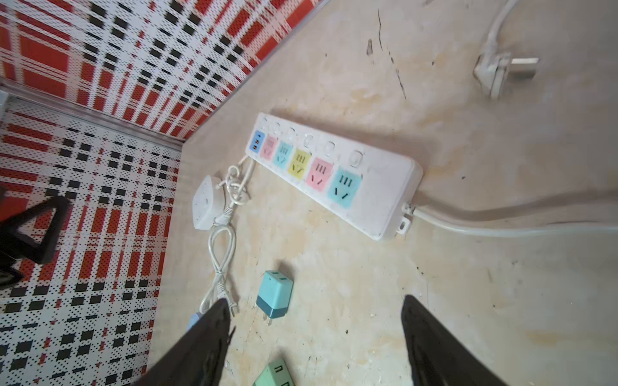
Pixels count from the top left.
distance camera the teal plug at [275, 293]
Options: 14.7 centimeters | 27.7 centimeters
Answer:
27.7 centimeters
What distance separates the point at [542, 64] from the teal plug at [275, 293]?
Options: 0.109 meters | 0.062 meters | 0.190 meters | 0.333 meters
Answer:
0.333 meters
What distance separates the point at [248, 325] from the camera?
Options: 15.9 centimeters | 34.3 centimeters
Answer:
34.3 centimeters
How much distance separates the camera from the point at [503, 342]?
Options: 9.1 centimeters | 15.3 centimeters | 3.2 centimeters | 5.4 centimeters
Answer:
15.3 centimeters
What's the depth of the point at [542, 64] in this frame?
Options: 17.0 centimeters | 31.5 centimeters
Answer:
17.0 centimeters
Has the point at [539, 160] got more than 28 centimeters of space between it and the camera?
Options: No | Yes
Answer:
No
